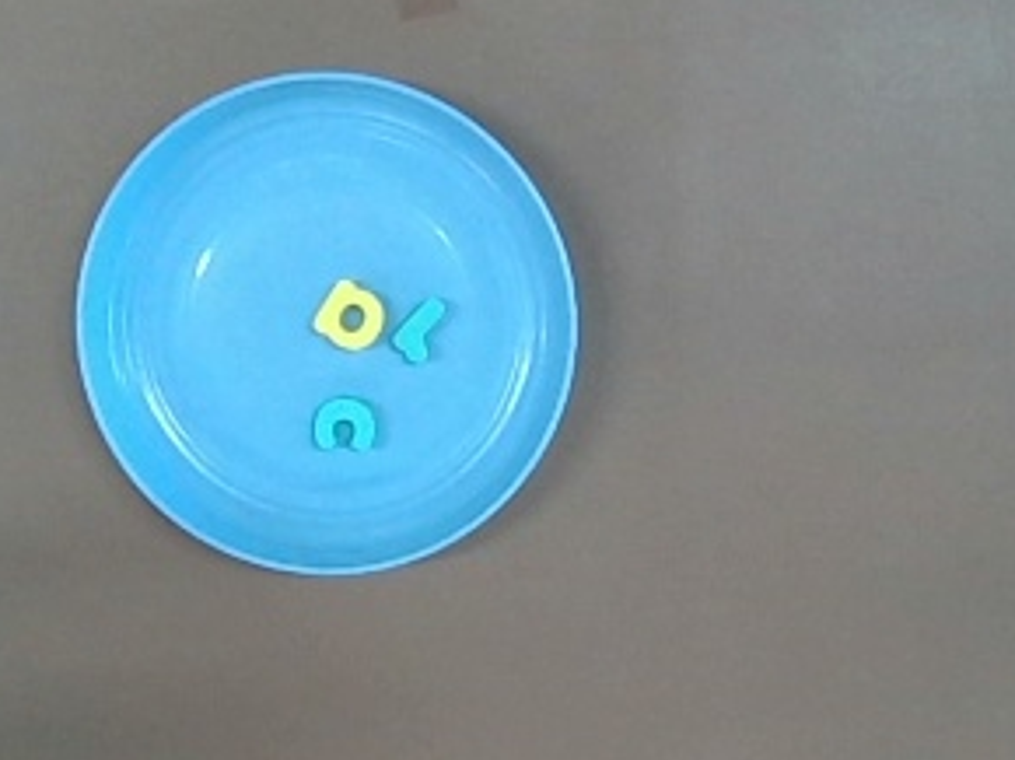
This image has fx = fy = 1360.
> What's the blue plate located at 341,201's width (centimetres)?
19.7 cm.
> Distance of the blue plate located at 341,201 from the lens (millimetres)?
546 mm.
